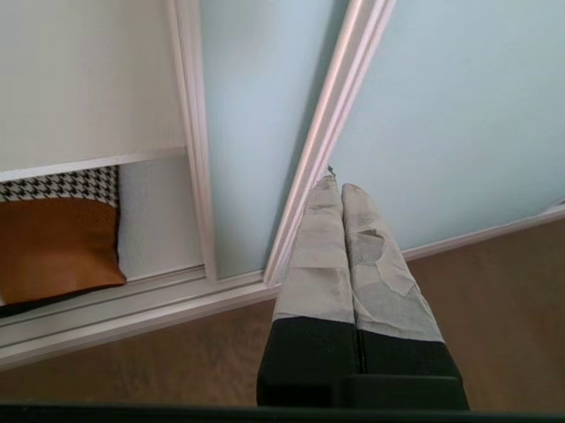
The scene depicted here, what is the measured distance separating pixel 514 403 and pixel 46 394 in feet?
3.748

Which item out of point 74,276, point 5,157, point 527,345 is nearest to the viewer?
point 5,157

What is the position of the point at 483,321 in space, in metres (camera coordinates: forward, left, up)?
(1.065, -0.585, -0.322)

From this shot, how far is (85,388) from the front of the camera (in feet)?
2.762

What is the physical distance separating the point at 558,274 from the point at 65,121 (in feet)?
4.554

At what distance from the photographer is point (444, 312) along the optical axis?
3.430 feet

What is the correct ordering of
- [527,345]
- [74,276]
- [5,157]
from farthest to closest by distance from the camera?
[527,345]
[74,276]
[5,157]

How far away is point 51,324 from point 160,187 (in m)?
0.381

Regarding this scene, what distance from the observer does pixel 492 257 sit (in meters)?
1.153

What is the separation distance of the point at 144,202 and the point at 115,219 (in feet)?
0.401

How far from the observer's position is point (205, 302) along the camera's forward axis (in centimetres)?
88.6

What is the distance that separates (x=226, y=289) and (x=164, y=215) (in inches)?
9.31

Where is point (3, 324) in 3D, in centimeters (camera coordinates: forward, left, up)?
(80.4, 57.3, -23.2)

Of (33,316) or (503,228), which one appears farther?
(503,228)

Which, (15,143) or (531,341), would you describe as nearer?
(15,143)

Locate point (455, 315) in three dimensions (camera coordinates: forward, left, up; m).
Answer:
(1.055, -0.496, -0.300)

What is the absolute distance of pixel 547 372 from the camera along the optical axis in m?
1.045

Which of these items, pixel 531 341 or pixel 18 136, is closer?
pixel 18 136

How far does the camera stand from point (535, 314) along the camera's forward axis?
1.102 meters

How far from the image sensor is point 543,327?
3.577 ft

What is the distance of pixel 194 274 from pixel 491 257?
900 mm

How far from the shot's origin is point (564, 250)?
120.5cm

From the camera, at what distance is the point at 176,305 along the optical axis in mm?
874
